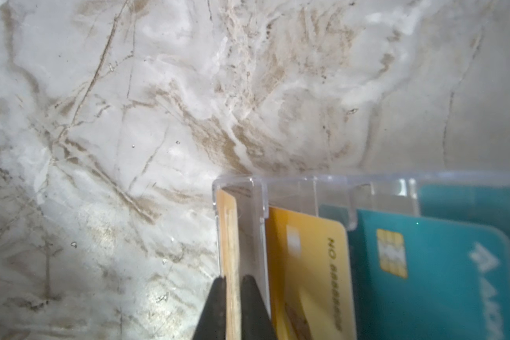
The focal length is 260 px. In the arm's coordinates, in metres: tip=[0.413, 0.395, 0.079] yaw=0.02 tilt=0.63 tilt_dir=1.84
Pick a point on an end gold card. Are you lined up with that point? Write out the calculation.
End gold card: pixel (230, 233)
Where the gripper would land if lowered straight down: (249, 250)
Gap right in the picture: about -0.010 m
Gap up in the picture: about 0.010 m
Picture right, in the arm's axes = (cos(yaw), sin(yaw)) = (cos(0.02), sin(0.02)) = (1.000, 0.020)
Picture up, in the arm's axes = (-sin(yaw), cos(yaw)) = (-0.020, 1.000)
Move = gap right * picture right + gap up * picture up = -0.010 * (1.000, 0.020) + 0.010 * (-0.020, 1.000) = (-0.010, 0.010) m
Target = tip + move = (0.413, 0.395) + (-0.010, 0.010) = (0.403, 0.405) m
Distance to move = sqrt((-0.010)^2 + 0.010^2) = 0.014 m
Lined up (within 0.02 m)? 0.014 < 0.02, so yes
